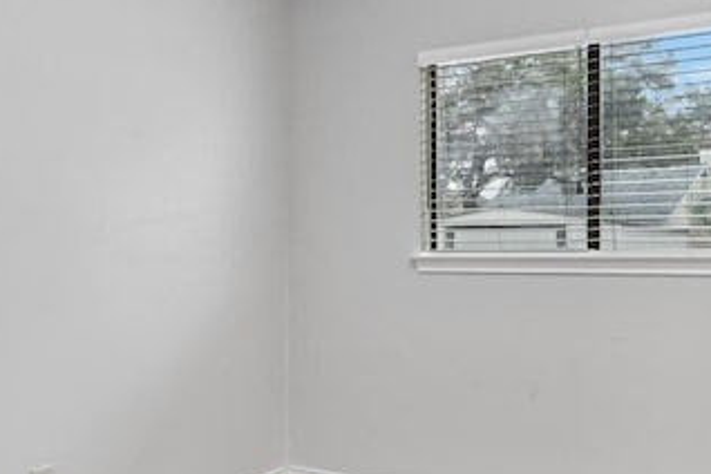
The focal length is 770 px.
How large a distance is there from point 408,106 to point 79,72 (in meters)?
1.34

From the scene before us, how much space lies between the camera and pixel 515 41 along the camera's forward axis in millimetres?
3186

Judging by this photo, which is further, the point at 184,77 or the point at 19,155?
the point at 184,77

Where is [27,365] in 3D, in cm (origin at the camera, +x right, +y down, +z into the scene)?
(-109, 44, 270)

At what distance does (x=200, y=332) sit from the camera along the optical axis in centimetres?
336

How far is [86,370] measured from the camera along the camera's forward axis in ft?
9.47

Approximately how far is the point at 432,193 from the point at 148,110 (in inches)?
48.3

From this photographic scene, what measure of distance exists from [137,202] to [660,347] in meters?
2.08

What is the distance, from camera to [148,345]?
3130 millimetres

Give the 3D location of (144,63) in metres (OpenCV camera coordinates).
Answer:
(-0.81, -0.67, 3.15)

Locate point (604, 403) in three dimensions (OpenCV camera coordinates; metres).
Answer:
(0.97, 0.65, 2.90)

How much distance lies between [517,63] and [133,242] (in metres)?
1.72

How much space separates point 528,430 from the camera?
3.08 m

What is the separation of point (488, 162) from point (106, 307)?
165 cm

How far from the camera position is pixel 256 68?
3.67 meters

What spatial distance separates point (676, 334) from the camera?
2751 millimetres

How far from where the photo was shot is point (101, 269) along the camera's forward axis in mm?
2965

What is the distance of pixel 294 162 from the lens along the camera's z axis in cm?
382

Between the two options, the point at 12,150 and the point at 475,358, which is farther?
the point at 475,358

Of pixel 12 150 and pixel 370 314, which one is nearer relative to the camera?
pixel 12 150

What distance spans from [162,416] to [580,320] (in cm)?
173
